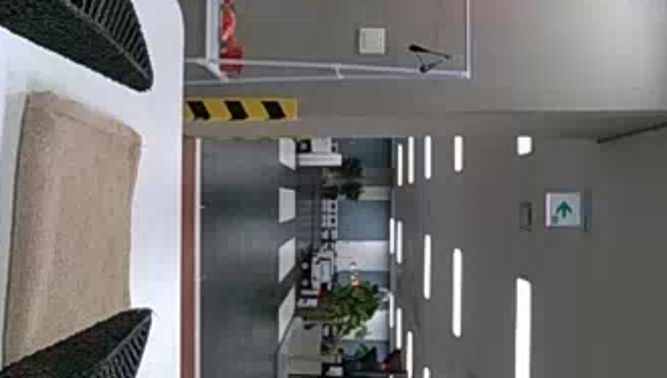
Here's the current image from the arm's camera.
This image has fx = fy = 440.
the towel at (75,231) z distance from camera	379 mm.
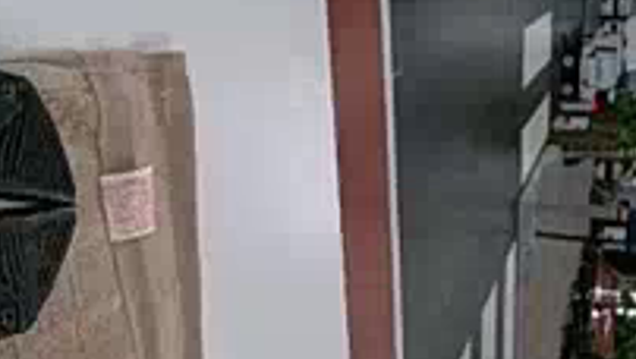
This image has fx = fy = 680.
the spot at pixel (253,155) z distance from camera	388 mm.
